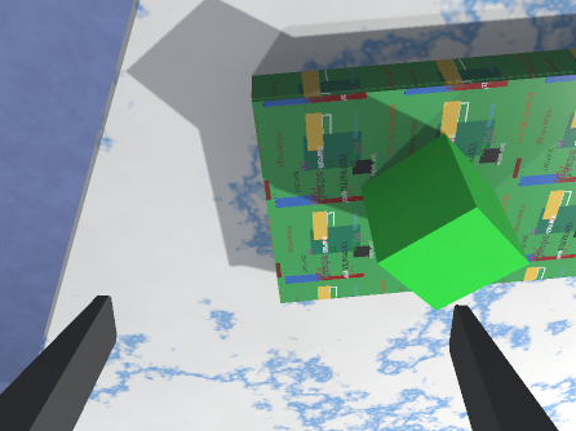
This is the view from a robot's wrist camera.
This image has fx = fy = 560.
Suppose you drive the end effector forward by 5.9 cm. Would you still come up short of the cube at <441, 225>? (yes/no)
No
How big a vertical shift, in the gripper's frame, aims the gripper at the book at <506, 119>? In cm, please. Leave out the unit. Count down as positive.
-4
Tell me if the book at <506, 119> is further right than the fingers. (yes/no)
Yes
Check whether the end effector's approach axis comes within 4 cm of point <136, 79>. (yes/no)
No
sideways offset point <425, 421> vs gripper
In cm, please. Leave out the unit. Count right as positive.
+9
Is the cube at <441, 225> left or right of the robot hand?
right
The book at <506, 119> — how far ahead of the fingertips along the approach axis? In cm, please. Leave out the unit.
7
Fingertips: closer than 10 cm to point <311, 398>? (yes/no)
No
